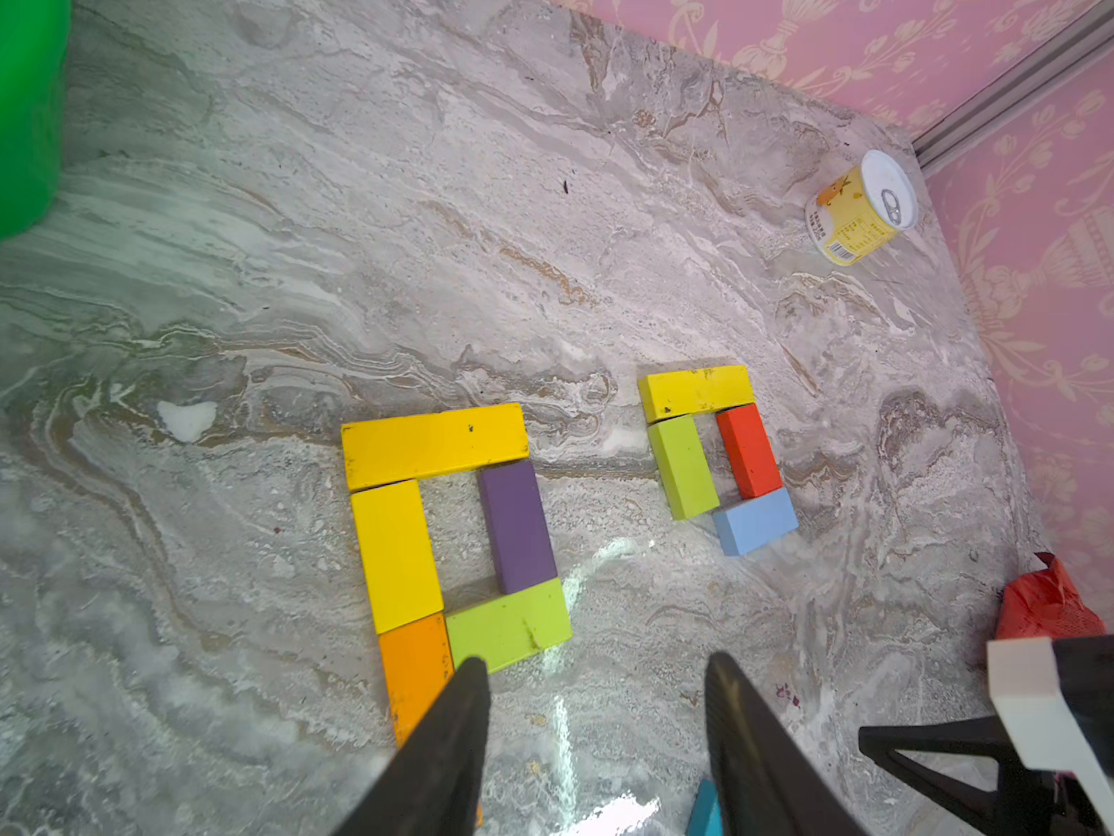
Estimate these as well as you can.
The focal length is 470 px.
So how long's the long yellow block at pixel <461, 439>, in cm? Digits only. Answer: 8.9
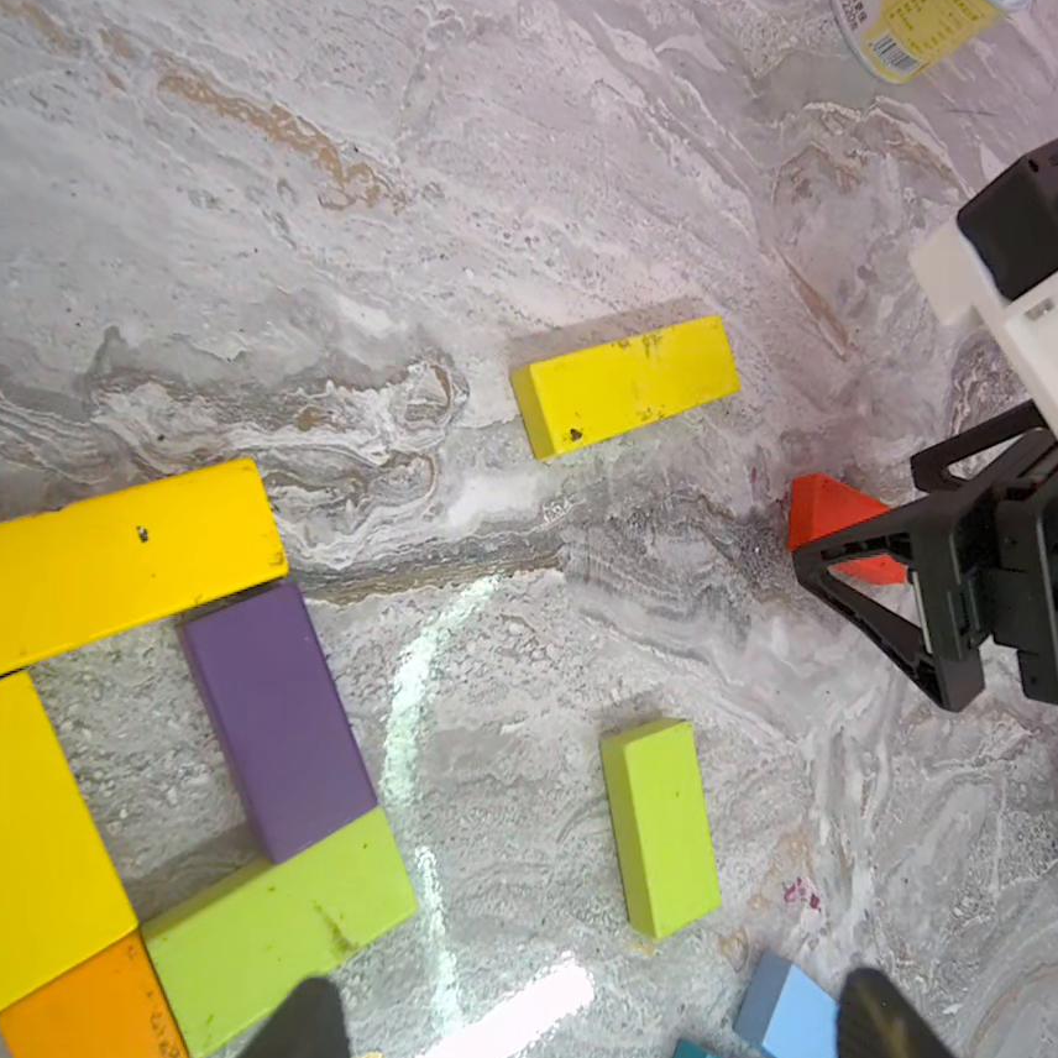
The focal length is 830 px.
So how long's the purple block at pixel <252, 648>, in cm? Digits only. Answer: 6.1
